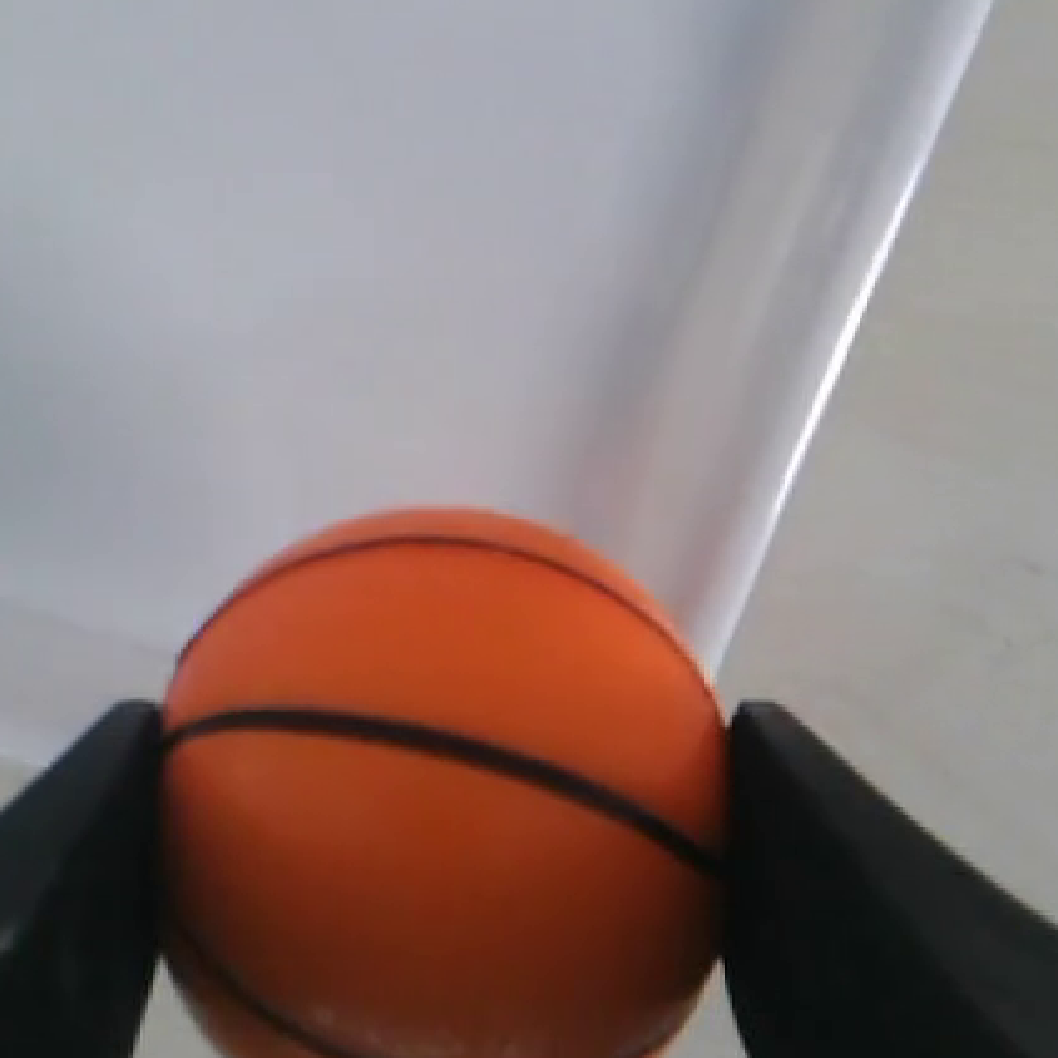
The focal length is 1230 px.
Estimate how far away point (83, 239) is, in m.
0.168
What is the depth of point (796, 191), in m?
0.158
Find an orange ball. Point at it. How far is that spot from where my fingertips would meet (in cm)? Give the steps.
Where the fingertips would meet: at (444, 797), depth ≈ 12.0 cm
Orange ball: at (445, 768), depth ≈ 9.8 cm
Ahead = object depth − fingertip depth = 9.8 − 12.0 = -2.2 cm
Right of the fingertips ≈ 0.0 cm
Down from the fingertips ≈ -0.8 cm
Distance = √(ahead² + right² + down²) = √((-2.2)² + 0.0² + (-0.8)²) = 2.3 cm
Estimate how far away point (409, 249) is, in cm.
16.5
